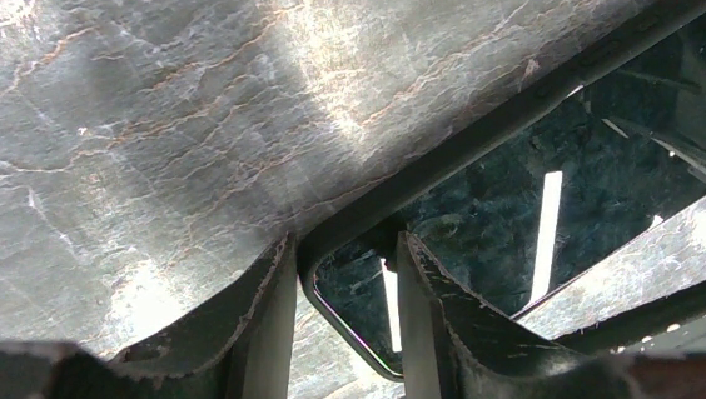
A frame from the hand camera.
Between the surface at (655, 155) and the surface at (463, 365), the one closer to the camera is the surface at (463, 365).
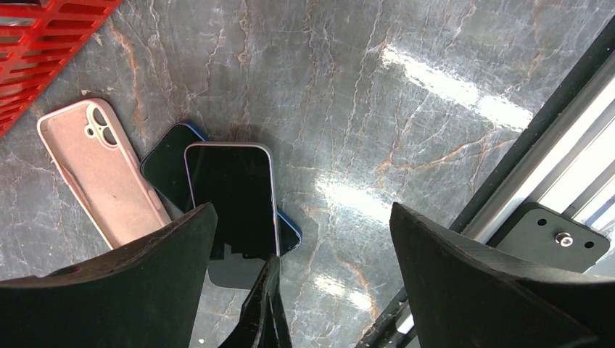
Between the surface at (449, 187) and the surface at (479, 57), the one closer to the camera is the surface at (479, 57).
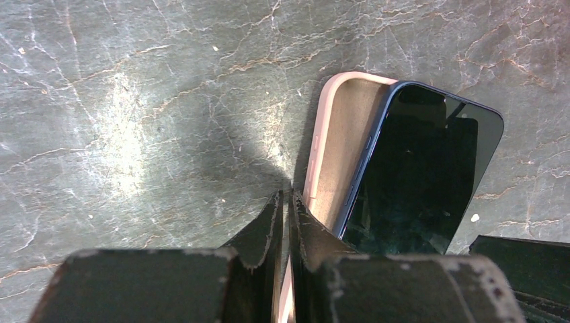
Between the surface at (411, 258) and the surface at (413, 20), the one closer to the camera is the surface at (411, 258).
